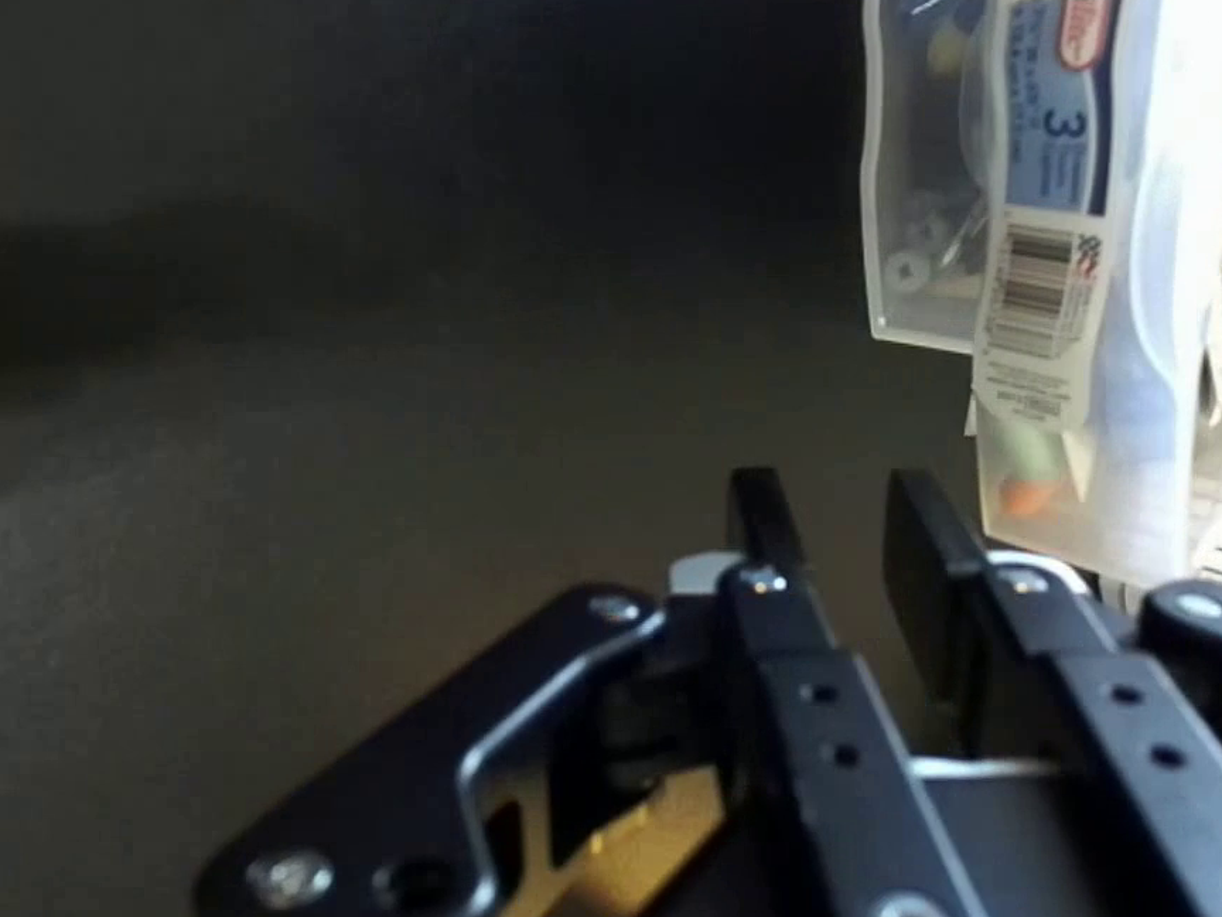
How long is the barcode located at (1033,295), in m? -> 0.024
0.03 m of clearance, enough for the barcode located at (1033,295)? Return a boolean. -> True
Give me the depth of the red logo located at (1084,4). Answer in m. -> 0.180
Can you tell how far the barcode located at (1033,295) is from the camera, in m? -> 0.199
